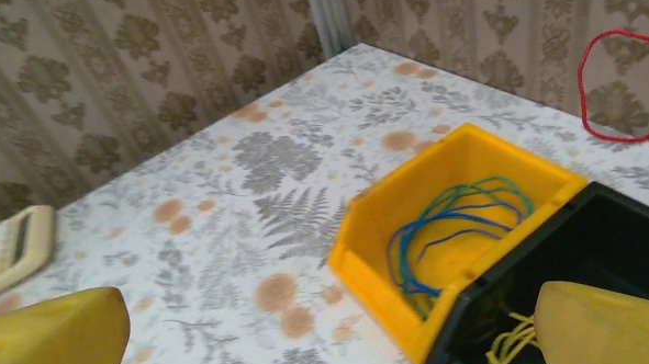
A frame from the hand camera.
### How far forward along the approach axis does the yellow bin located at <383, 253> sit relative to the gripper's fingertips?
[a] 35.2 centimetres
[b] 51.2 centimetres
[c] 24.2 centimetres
c

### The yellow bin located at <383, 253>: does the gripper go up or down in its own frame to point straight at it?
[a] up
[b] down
b

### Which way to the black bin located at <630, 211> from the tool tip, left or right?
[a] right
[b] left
a

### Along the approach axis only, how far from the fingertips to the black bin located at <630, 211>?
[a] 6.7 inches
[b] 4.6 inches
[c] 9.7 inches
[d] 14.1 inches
a

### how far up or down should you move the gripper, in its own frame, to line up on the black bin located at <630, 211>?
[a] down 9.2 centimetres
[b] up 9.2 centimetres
a

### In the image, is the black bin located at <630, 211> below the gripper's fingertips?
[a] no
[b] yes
a

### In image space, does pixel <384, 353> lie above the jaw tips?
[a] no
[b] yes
a

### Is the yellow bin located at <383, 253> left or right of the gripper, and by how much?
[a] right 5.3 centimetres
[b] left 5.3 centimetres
a

